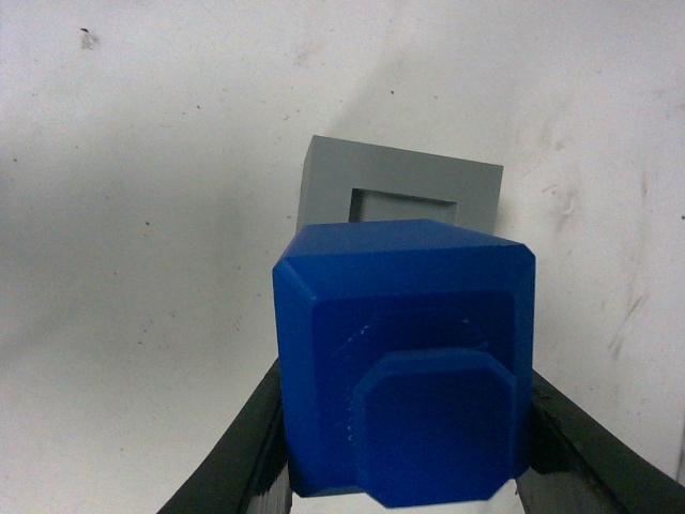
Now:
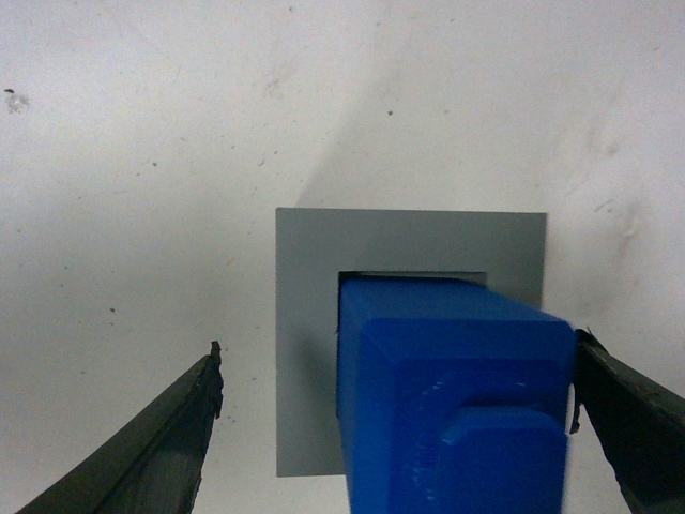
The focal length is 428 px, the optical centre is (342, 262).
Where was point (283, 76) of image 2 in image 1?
[310, 51]
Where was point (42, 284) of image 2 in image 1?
[90, 194]
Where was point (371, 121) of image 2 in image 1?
[376, 96]
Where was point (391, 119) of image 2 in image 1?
[392, 97]
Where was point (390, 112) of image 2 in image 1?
[391, 92]
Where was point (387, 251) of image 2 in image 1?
[388, 179]
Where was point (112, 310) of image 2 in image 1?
[147, 223]
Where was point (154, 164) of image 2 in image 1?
[198, 107]
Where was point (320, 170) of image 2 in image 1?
[332, 130]
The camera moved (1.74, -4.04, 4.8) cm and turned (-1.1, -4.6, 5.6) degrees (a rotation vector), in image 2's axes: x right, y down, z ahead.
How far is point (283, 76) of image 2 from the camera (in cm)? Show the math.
In image 1: (310, 51)
Lens distortion: small
With the camera's turn undone = (310, 51) rotated by (1.1, 4.6, -5.6) degrees = (323, 44)
Parallax in x = 323 − 283 = 40 px
Pixels from centre = 323 − 342 = -19 px
Depth = (focal length × move right − pixels from centre × move ahead) ÷ parallax = (428 × 1.74 − (-19) × 4.8) ÷ 40 = (744.72 − (-91.2)) ÷ 40 = 835.92 ÷ 40 = 20.9 cm
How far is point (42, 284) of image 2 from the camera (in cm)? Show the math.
In image 1: (90, 194)
Lens distortion: small
With the camera's turn undone = (90, 194) rotated by (1.1, 4.6, -5.6) degrees = (128, 211)
Parallax in x = 128 − 42 = 86 px
Pixels from centre = 128 − 342 = -214 px
Depth = (focal length × move right − pixels from centre × move ahead) ÷ parallax = (428 × 1.74 − (-214) × 4.8) ÷ 86 = (744.72 − (-1027.2)) ÷ 86 = 1771.92 ÷ 86 = 20.6 cm
